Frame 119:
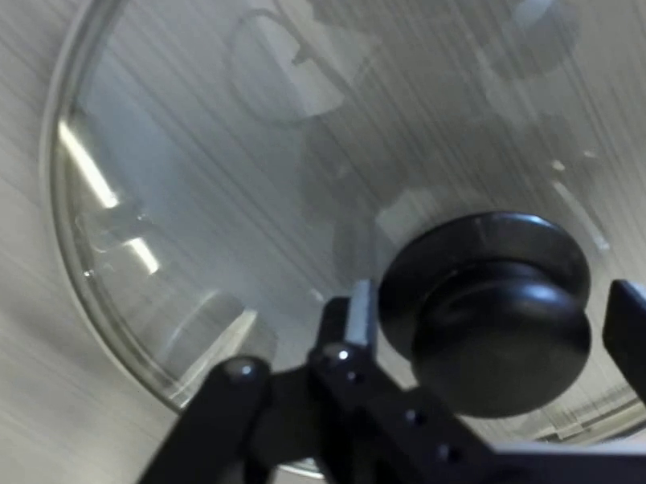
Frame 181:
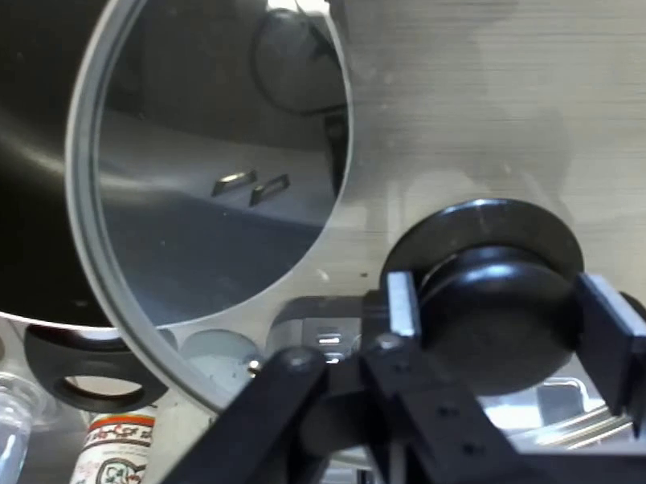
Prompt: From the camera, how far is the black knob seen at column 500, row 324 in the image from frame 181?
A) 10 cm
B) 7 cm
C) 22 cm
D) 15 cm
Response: D) 15 cm

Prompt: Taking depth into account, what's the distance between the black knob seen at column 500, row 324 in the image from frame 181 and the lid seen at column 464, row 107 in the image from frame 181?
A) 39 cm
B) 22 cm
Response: B) 22 cm

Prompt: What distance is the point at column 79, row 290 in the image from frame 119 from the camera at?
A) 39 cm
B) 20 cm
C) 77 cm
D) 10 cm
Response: B) 20 cm

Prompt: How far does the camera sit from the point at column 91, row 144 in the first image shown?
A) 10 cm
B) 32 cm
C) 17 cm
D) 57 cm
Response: C) 17 cm

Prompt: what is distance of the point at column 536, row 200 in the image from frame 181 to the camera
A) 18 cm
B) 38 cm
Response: B) 38 cm

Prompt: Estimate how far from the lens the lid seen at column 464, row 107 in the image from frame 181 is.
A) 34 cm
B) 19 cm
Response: A) 34 cm

